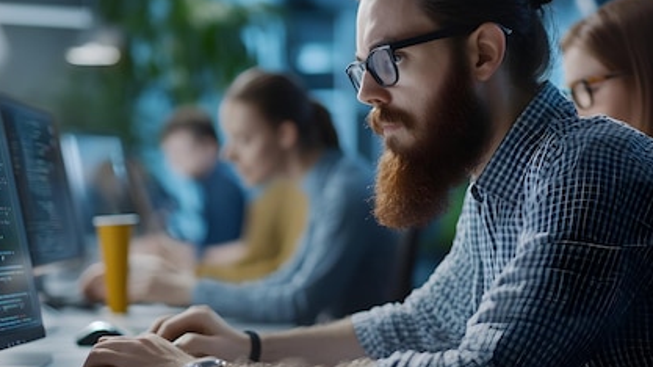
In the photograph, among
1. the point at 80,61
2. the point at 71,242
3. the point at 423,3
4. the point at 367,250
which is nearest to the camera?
the point at 423,3

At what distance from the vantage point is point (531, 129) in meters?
1.38

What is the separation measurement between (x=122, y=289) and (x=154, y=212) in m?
1.88

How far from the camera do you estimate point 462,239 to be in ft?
5.70

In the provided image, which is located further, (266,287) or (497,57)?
(266,287)

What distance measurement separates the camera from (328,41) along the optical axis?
604cm

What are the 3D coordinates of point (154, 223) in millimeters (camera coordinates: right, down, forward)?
(-655, 152, 4100)

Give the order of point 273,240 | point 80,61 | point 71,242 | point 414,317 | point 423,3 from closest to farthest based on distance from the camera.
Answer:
point 423,3 → point 414,317 → point 71,242 → point 273,240 → point 80,61

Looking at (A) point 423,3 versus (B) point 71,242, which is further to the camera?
(B) point 71,242

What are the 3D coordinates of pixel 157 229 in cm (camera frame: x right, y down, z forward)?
(-65, 18, 416)

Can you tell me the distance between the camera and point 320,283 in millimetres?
2935

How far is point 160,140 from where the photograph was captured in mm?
5722

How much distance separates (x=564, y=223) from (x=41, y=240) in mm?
1353

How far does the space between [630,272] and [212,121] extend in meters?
4.56

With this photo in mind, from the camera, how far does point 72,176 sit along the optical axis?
9.95 feet

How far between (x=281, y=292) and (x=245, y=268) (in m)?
1.11

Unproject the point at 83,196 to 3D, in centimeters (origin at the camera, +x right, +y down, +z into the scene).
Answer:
(-70, 4, 311)

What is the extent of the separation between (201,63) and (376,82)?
4.43 meters

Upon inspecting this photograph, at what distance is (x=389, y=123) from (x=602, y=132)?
12.4 inches

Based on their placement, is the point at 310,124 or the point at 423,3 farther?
the point at 310,124

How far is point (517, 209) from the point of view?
1.37m

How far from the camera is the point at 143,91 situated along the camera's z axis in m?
5.69

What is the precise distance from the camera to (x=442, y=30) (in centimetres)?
143
